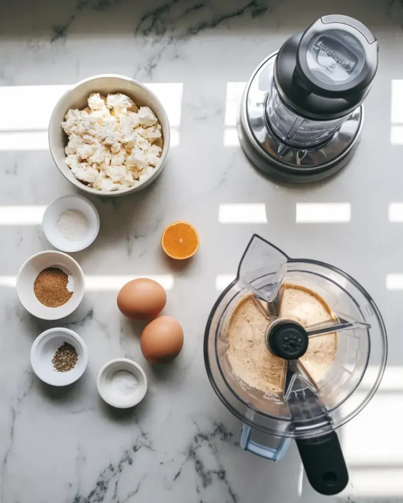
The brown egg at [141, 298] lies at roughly 85.3 cm from the camera.
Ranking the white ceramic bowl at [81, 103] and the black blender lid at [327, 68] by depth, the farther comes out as the white ceramic bowl.
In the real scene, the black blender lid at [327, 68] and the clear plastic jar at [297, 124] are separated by 9.0 cm, point to point.
